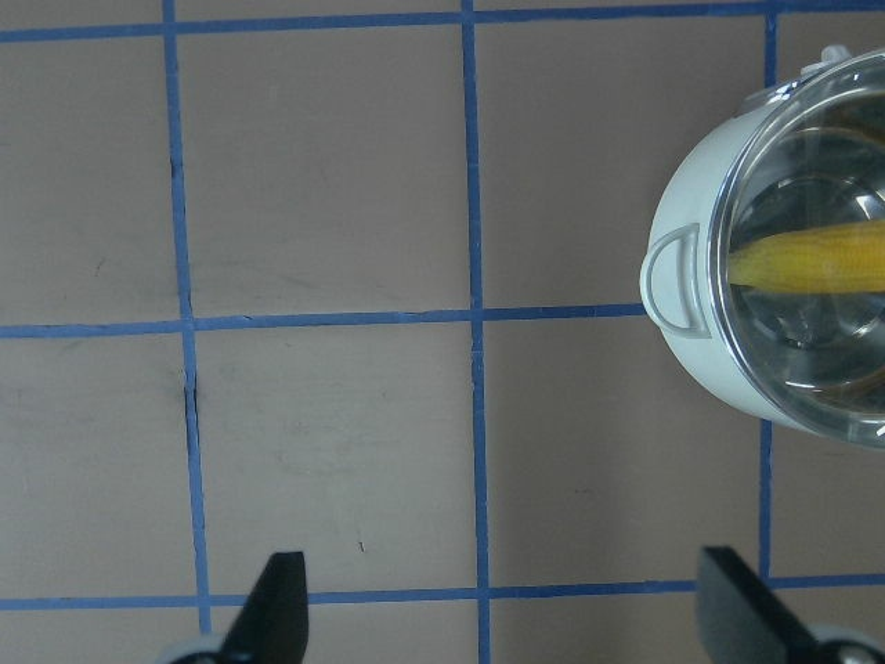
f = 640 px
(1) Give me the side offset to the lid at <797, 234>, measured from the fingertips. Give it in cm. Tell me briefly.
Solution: Looks like 23.2 centimeters right.
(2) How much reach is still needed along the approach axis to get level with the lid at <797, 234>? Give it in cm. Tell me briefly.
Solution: Estimated 29.6 centimeters.
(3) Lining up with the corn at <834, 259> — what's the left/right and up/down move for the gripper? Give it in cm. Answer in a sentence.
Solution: Move 25.2 centimeters right and 7.9 centimeters up to align with the corn at <834, 259>.
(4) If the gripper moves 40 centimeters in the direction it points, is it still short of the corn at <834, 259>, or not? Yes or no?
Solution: No
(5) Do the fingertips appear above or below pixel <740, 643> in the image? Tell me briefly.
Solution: The fingertips appear above pixel <740, 643> in the image.
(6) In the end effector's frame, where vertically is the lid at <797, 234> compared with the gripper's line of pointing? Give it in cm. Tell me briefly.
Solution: Around 9.6 centimeters up, I think.
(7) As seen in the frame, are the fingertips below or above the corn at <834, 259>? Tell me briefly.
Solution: The fingertips appear below the corn at <834, 259> in the frame.
